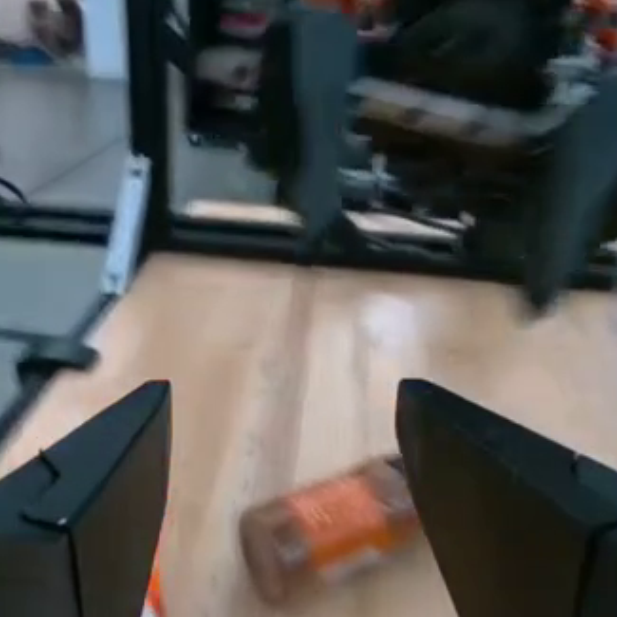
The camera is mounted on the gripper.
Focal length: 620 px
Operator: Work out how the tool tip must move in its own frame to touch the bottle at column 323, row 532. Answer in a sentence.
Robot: The TCP reaches the bottle at column 323, row 532 after a tool-frame translation of 3.6cm right, 14.8cm down and 13.3cm forward.
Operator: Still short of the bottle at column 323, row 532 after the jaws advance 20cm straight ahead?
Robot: No
